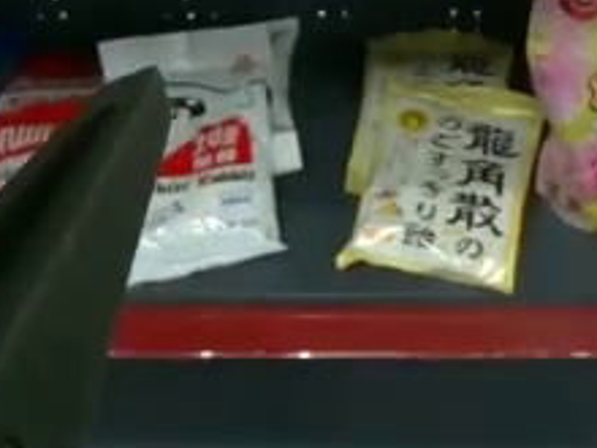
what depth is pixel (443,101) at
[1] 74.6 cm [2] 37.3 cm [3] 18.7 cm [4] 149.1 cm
1

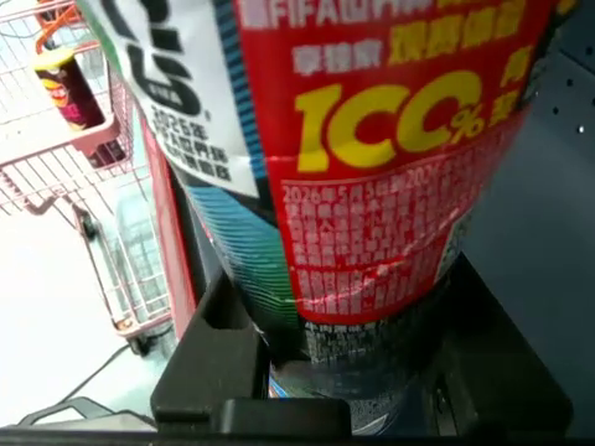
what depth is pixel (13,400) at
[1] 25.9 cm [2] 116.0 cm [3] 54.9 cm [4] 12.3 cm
2

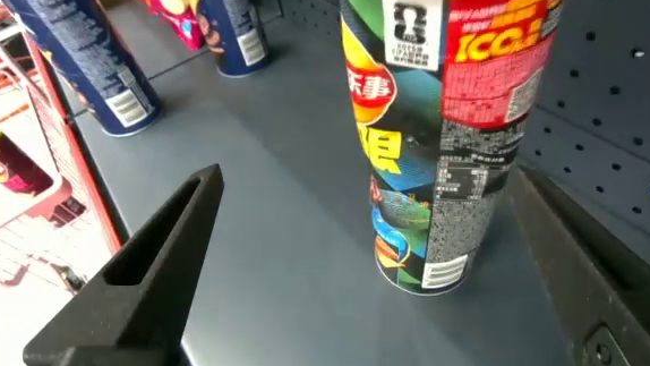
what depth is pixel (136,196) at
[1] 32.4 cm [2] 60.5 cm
1

